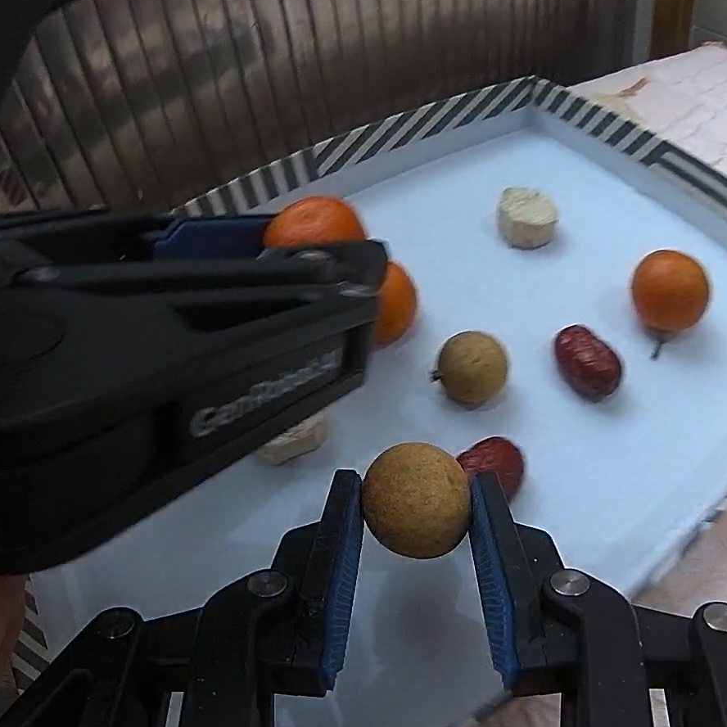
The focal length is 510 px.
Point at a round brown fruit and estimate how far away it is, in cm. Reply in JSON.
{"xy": [413, 489], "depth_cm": 11.1}
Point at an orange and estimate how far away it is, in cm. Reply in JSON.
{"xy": [318, 219], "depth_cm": 15.0}
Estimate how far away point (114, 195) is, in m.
0.307
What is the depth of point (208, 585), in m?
0.139
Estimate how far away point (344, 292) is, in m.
0.089
